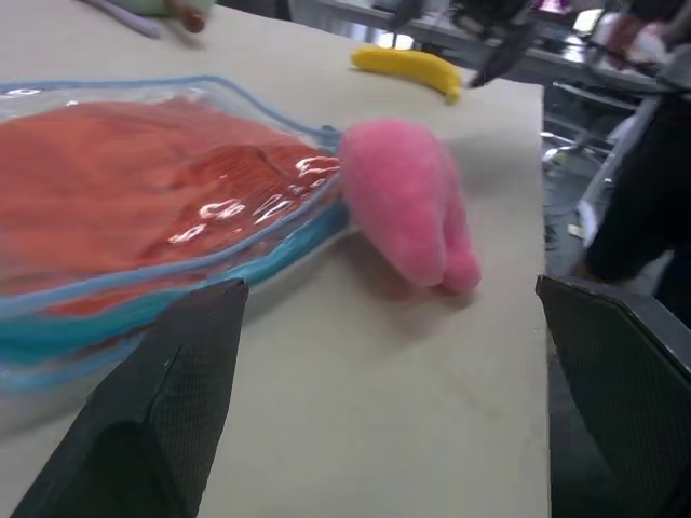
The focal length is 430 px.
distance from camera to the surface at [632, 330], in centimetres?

6.8

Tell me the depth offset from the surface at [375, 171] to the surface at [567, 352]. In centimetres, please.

-13.3

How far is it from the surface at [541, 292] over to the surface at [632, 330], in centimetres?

3.2

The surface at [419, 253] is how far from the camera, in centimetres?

20.4

